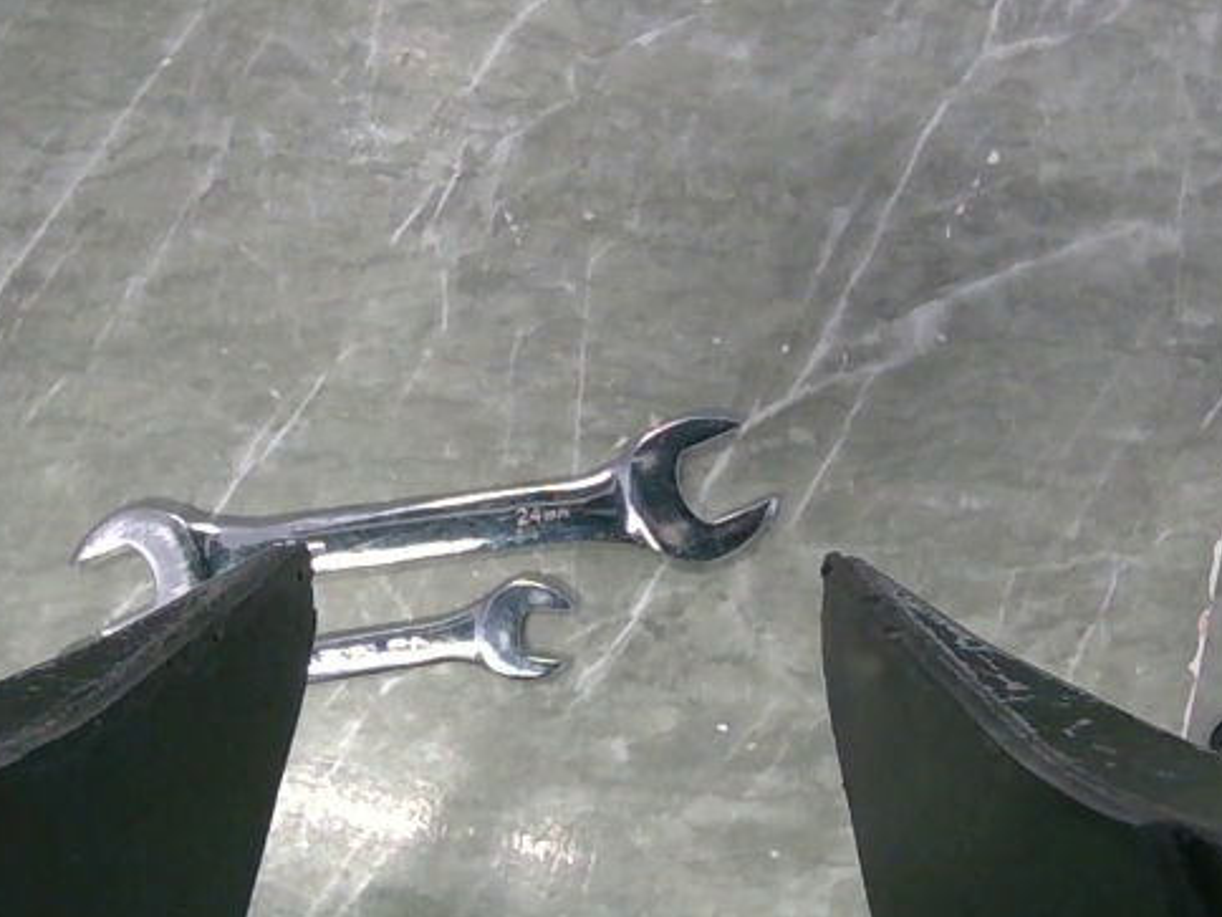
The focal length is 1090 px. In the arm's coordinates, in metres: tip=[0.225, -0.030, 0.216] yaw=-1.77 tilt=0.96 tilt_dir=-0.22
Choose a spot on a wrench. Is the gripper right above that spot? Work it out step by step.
Wrench: pixel (614, 503)
Going straight down, the gripper lands at: (569, 544)
Offset right in the image ≈ 0.014 m
Offset up in the image ≈ 0.013 m
Image right, in the arm's axes = (cos(yaw), sin(yaw)) = (cos(-1.77), sin(-1.77)) = (-0.198, -0.980)
Image up, in the arm's axes = (-sin(yaw), cos(yaw)) = (0.980, -0.198)
Move = offset right × image right + offset up × image up = 0.014 × (-0.198, -0.980) + 0.013 × (0.980, -0.198) = (0.010, -0.016) m
New position = tip + move = (0.225, -0.030) + (0.010, -0.016) = (0.235, -0.046) m
Length of the move = √(0.010² + (-0.016)²) = 0.019 m
Lined up (within 0.02 m)? 0.019 < 0.02, so yes
